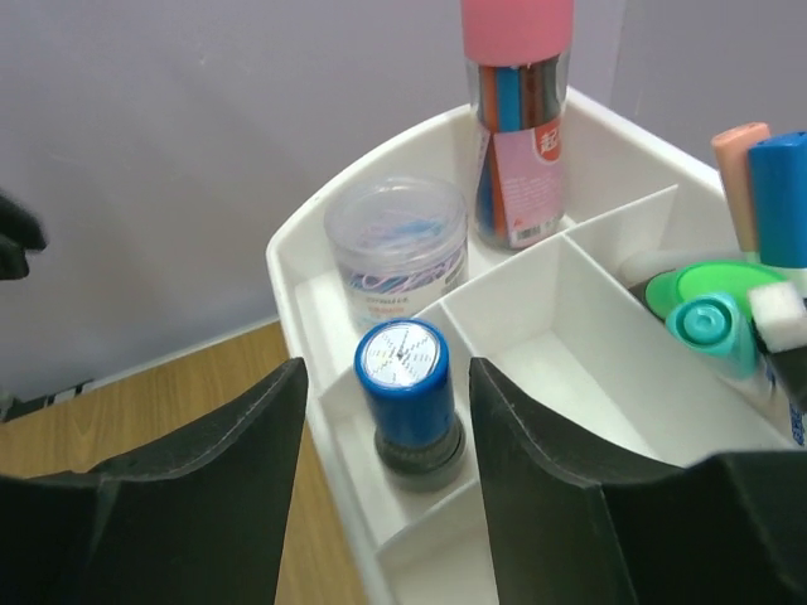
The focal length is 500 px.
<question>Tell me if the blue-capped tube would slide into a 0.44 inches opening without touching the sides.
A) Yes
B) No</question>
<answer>B</answer>
